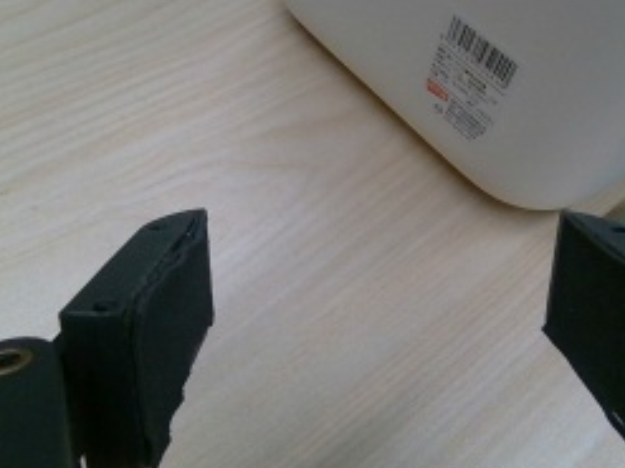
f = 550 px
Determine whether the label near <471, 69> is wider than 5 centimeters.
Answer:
no
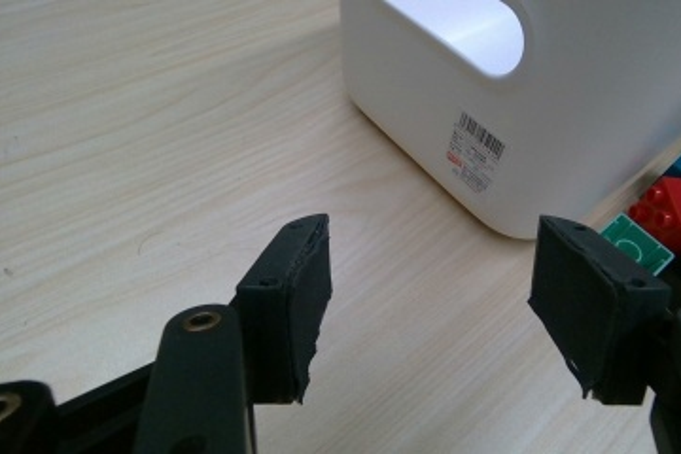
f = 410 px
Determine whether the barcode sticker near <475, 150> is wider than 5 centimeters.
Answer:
no
